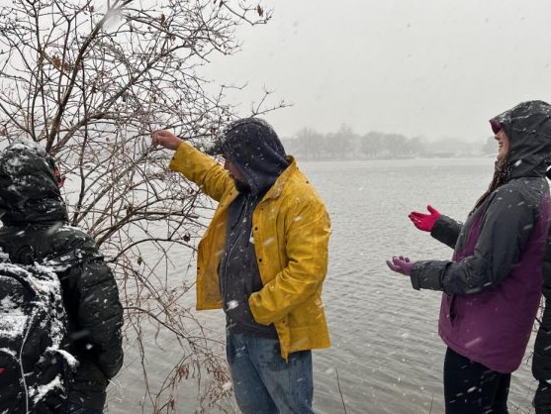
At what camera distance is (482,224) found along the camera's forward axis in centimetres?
233

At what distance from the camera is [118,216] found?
4021mm

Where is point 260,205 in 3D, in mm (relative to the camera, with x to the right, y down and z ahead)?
(-71, -3, 2683)

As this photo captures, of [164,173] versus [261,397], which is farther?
[164,173]

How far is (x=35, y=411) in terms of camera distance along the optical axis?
69.5 inches

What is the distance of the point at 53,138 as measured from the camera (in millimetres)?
3522

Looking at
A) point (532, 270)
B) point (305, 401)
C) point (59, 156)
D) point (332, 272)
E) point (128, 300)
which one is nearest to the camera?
point (532, 270)

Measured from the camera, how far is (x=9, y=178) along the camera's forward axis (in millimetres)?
1936

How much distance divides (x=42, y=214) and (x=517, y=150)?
1919 mm

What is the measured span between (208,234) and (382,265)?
11.2 meters

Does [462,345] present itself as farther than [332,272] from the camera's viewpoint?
No

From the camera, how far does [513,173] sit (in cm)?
229

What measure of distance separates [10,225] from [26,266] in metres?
0.21

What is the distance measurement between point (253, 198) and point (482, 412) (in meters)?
1.50

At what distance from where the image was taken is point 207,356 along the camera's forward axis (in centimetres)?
424

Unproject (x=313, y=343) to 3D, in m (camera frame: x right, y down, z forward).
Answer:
(0.19, 0.68, 2.64)

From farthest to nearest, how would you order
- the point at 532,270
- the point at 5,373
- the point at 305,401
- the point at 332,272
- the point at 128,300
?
the point at 332,272
the point at 128,300
the point at 305,401
the point at 532,270
the point at 5,373

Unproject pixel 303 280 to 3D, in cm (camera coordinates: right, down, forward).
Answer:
(13, 35, 251)

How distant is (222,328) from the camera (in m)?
8.23

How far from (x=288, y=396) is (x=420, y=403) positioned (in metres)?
5.17

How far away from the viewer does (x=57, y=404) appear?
1.82 m

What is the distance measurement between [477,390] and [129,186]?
2.63 meters
